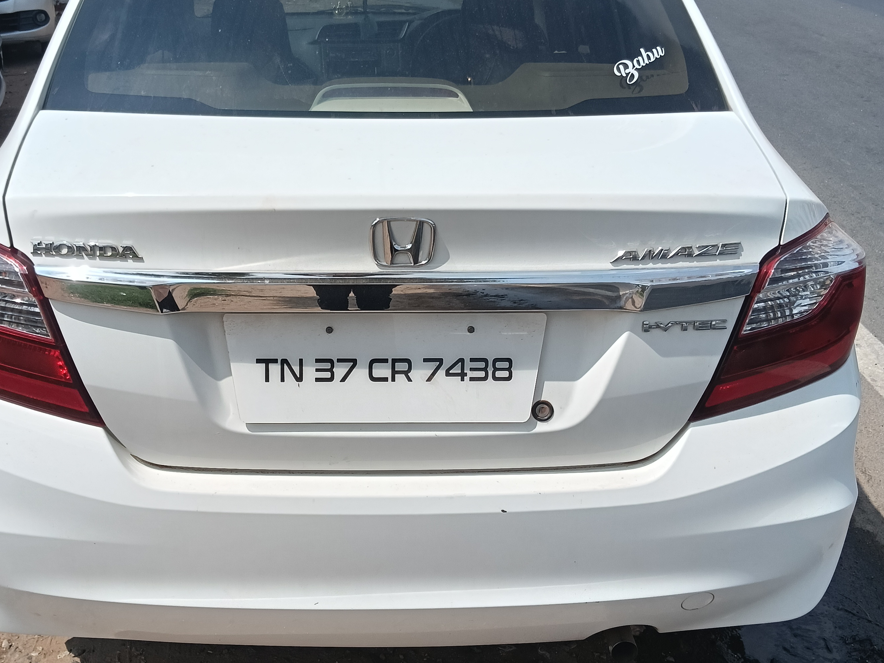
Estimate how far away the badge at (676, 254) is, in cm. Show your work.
Opposite edges: (615, 257), (742, 249)
Physical span ≈ 19.9 cm
Span in the image = √((742 - 615)² + (257 - 249)²) = 127 px
Focal length ≈ 1050 px
Distance from the camera = focal length × physical span / span in the image = 1050 × 19.9 / 127 = 164.5 cm
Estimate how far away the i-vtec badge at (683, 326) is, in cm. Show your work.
Opposite edges: (641, 326), (727, 324)
Physical span ≈ 13.8 cm
Span in the image = √((727 - 641)² + (326 - 324)²) = 86 px
Distance from the camera = focal length × physical span / span in the image = 1050 × 13.8 / 86 = 168.5 cm
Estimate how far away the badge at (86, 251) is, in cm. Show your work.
Opposite edges: (32, 247), (138, 253)
Physical span ≈ 16.4 cm
Span in the image = √((138 - 32)² + (253 - 247)²) = 106 px
Distance from the camera = focal length × physical span / span in the image = 1050 × 16.4 / 106 = 162.5 cm
